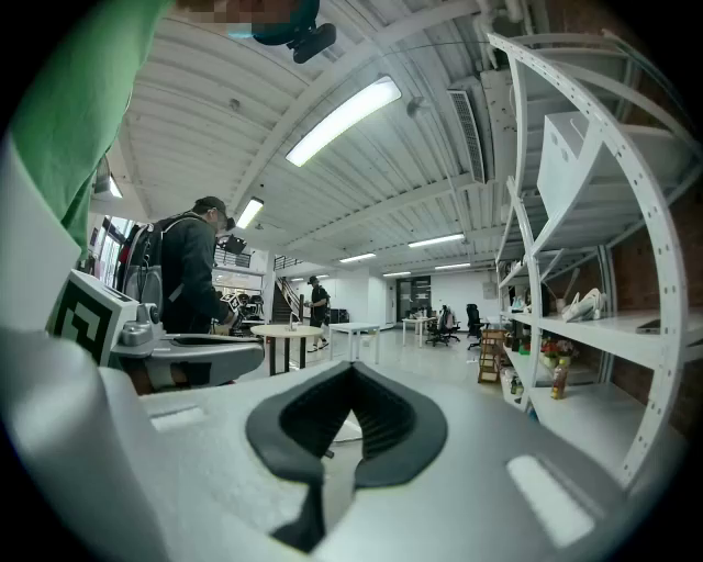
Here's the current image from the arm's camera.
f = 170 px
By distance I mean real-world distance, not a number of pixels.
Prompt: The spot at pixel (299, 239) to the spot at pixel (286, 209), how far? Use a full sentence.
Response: Taking depth into account, the spot at pixel (299, 239) and the spot at pixel (286, 209) are 1.37 m apart.

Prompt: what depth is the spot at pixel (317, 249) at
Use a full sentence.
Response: The spot at pixel (317, 249) appears at a camera distance of 4.99 m.

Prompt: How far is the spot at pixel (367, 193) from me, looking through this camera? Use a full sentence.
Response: From the lens, the spot at pixel (367, 193) is about 2.53 m away.

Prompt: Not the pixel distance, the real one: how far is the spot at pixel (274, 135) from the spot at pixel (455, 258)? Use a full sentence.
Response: As the crow flies, the spot at pixel (274, 135) to the spot at pixel (455, 258) is 6.00 m.

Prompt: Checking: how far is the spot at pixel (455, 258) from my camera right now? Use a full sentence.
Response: The picture puts the spot at pixel (455, 258) at a depth of 5.30 m.

